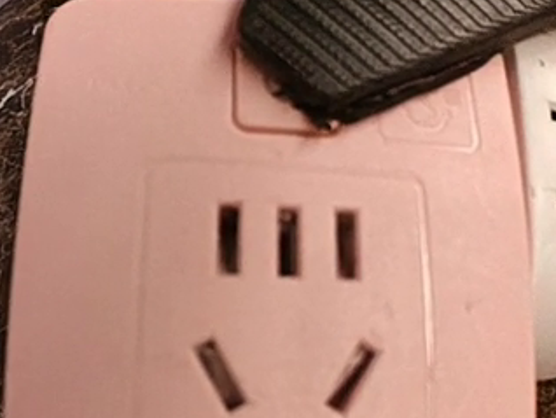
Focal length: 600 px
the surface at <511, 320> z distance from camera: 0.063 m.
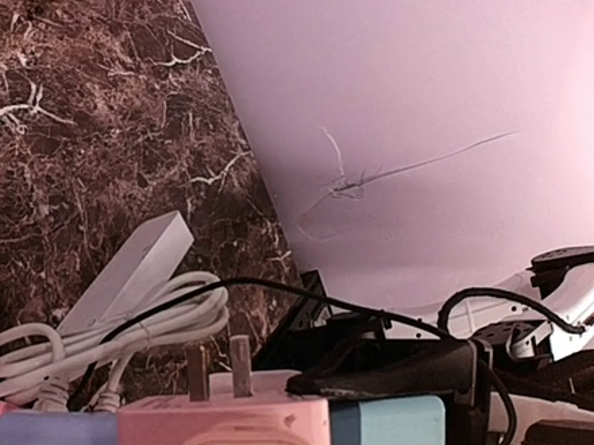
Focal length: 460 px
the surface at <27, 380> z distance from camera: 0.214 m.
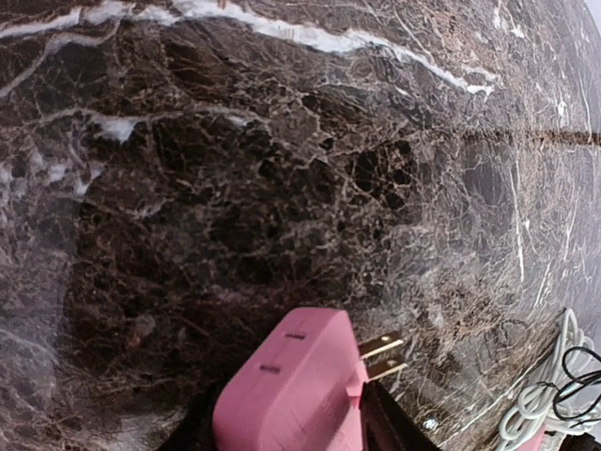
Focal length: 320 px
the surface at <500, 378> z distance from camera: 0.206 m.
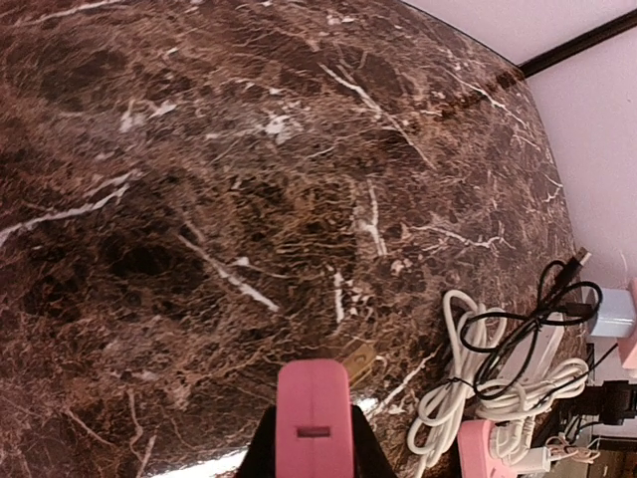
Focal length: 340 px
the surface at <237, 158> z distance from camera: 0.241 m.
